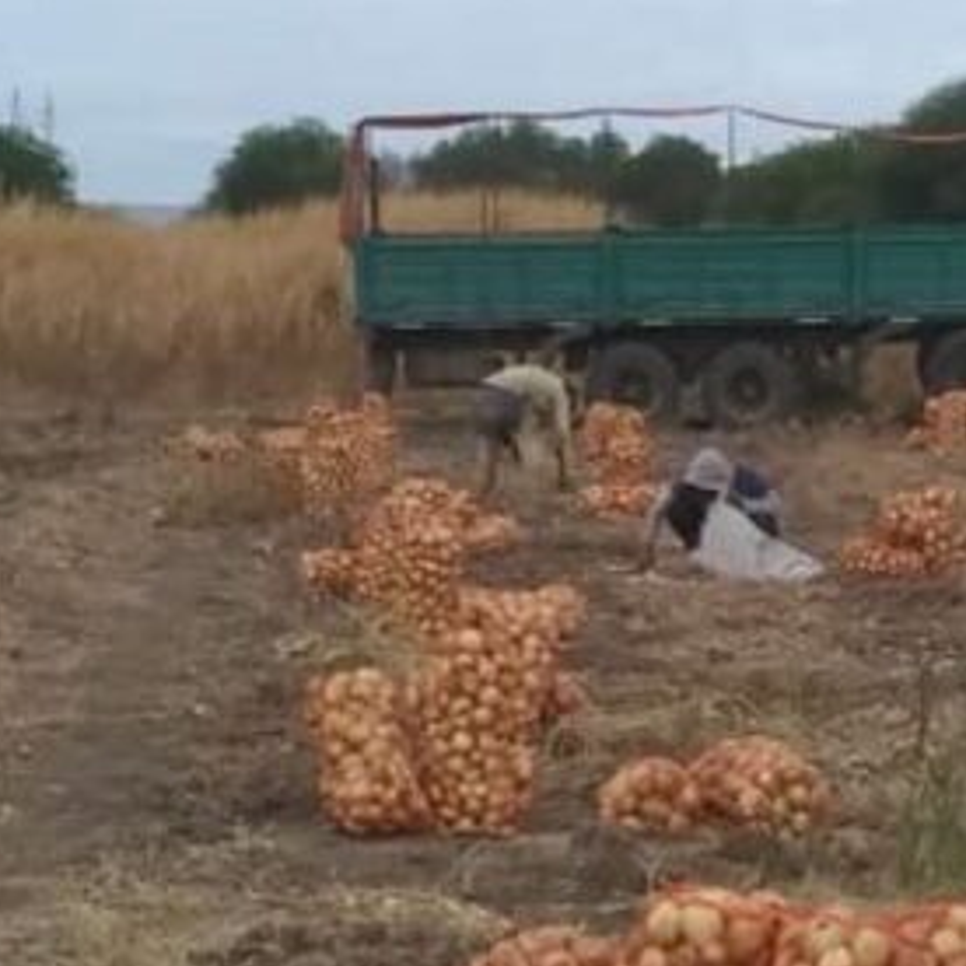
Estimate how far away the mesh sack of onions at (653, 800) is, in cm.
818.0
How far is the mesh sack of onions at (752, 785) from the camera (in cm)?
810.9
